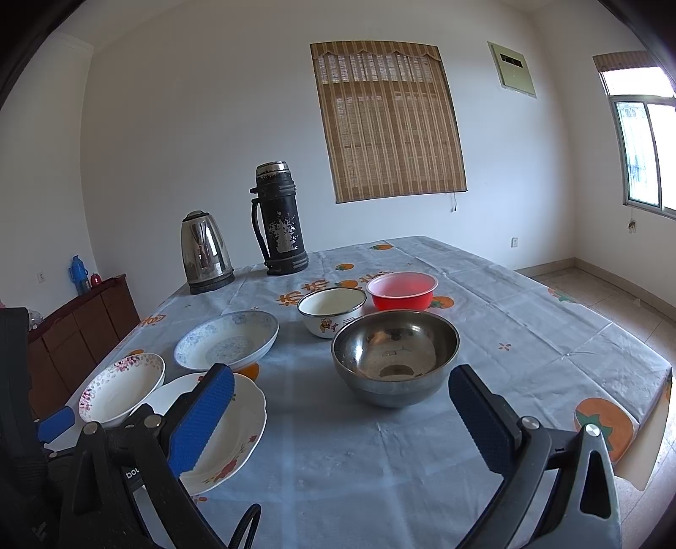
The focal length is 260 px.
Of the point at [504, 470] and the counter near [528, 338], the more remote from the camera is the counter near [528, 338].
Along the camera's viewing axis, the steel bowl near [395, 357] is 28.0cm out.
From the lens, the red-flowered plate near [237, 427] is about 22.7cm away.
